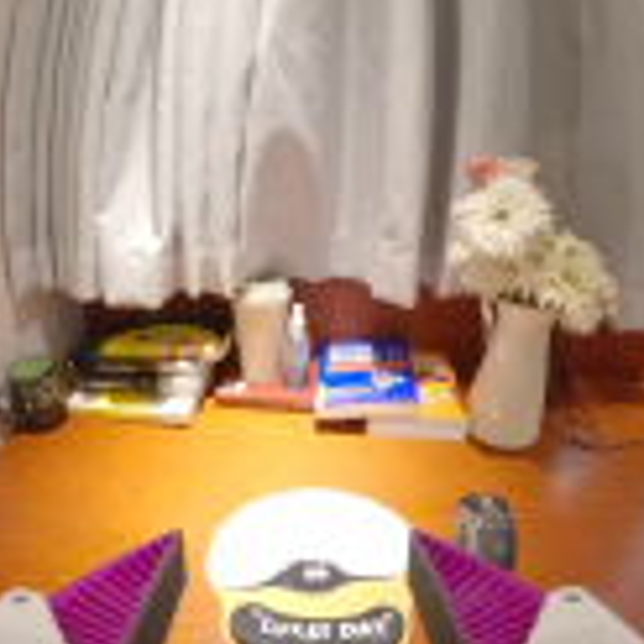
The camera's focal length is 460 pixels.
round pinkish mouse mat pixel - No round pinkish mouse mat visible.
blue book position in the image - [363, 379]
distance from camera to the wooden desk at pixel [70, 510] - 468 millimetres.
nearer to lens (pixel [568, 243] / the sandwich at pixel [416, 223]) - Can't see any sandwich.
